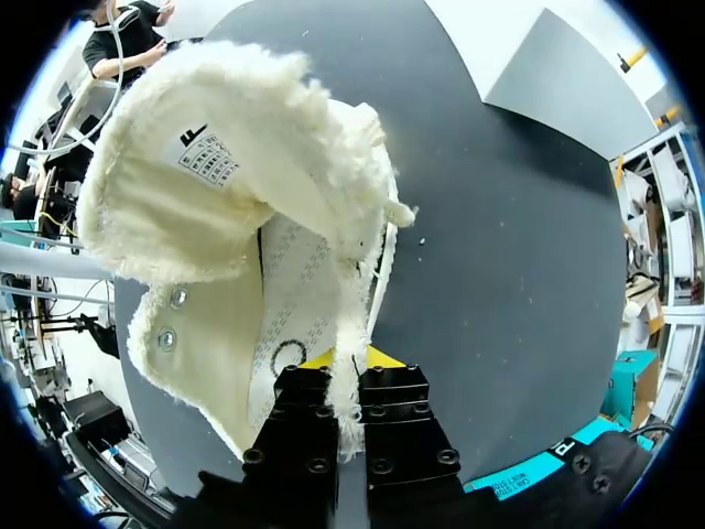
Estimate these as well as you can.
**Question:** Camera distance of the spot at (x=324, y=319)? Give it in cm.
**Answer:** Close to 14 cm.

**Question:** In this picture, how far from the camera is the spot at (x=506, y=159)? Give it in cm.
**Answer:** Somewhere near 17 cm.

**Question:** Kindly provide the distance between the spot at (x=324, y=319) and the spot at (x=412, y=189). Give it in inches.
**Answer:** Looks like 4 in.

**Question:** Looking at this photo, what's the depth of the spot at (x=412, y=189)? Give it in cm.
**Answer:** Roughly 16 cm from the viewpoint.

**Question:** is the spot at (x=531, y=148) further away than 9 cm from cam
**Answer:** Yes

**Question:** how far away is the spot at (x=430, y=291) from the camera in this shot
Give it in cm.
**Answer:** I'd say 16 cm.

